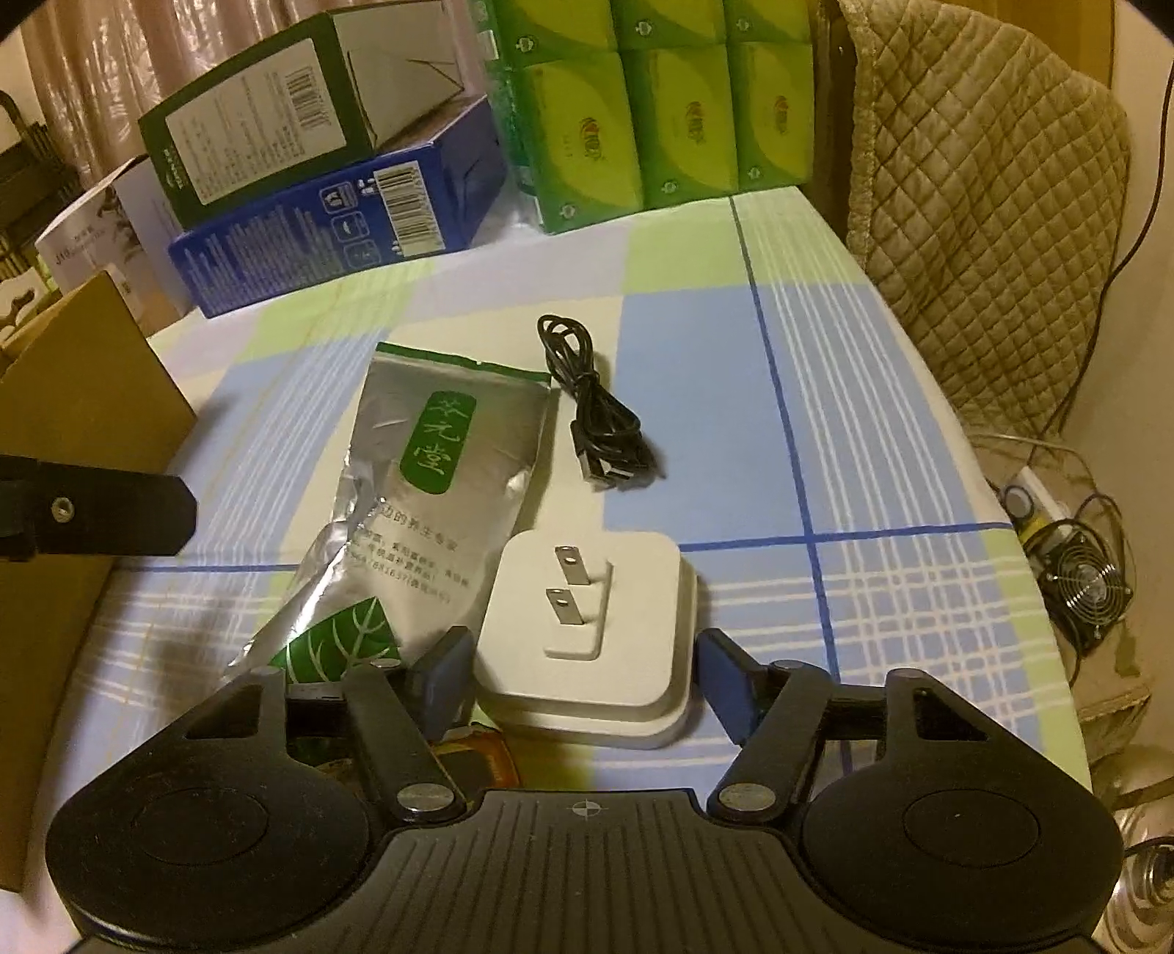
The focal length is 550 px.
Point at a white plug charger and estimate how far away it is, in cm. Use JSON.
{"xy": [585, 647], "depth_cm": 14.3}
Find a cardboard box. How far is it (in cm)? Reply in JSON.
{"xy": [315, 97], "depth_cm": 26.6}
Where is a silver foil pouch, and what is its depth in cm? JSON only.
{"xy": [446, 439], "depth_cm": 19.2}
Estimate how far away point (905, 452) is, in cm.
20.2
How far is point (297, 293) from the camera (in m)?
0.391
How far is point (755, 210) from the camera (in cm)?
35.7
